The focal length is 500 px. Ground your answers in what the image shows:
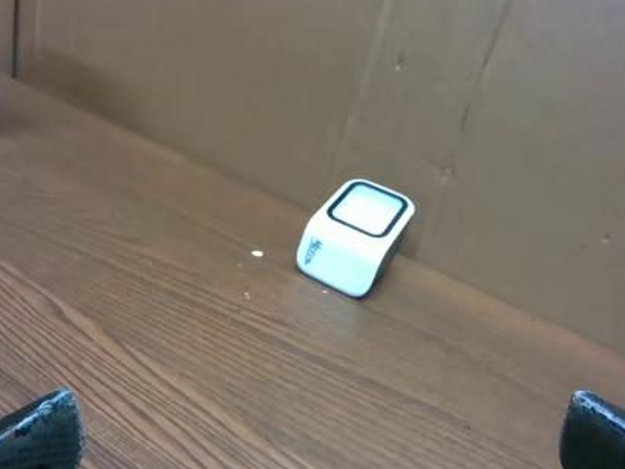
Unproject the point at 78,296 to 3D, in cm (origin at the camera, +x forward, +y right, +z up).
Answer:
(41.2, -19.3, -5.1)

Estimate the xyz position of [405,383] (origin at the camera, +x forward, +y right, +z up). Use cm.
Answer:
(41.6, 7.8, -12.6)

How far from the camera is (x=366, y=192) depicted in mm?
572

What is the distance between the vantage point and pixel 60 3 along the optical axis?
0.869 meters

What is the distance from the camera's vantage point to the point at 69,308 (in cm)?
39.5

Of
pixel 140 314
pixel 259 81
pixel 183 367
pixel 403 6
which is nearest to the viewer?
pixel 183 367

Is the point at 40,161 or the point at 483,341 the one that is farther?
the point at 40,161

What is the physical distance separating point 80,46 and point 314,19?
18.37 inches

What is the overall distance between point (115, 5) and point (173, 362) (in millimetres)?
677

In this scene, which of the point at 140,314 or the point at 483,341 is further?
the point at 483,341

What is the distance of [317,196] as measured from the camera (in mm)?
709

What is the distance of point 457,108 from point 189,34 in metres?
0.422

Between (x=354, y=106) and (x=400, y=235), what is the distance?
0.686 feet

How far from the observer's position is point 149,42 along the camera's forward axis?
0.791 meters

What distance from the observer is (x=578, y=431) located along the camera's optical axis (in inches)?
3.48

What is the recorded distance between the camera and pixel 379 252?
50.1cm

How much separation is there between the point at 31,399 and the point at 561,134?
55.1 cm

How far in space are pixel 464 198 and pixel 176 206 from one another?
1.168ft

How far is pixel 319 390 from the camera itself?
1.260 feet

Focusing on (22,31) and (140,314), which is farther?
(22,31)

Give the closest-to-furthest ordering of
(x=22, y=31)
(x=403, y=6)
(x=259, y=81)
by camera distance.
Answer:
1. (x=403, y=6)
2. (x=259, y=81)
3. (x=22, y=31)

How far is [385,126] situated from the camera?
0.638 m

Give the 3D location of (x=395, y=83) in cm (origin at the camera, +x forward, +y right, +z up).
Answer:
(61.9, 10.5, 18.8)
